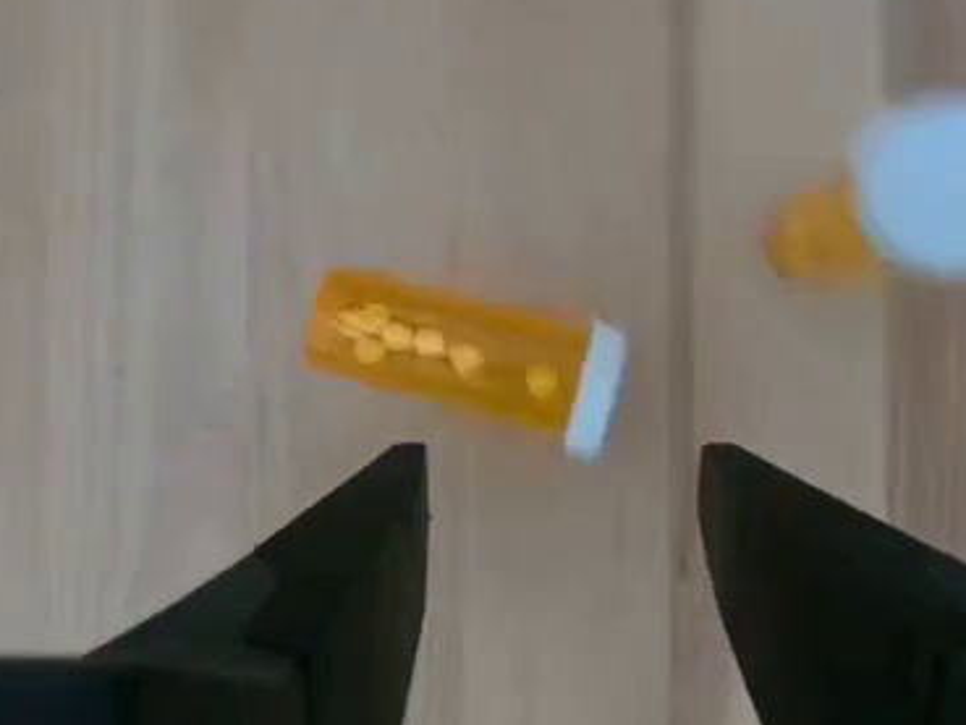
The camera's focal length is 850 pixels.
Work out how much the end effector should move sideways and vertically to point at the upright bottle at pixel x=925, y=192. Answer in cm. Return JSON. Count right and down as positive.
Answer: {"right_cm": 5.4, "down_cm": -3.3}
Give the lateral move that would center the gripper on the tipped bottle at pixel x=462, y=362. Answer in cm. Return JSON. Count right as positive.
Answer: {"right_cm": -1.6}
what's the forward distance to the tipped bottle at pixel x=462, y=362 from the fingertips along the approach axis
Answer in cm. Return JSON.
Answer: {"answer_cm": 6.3}
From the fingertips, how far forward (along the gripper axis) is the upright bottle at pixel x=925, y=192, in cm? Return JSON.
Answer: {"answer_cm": 2.8}
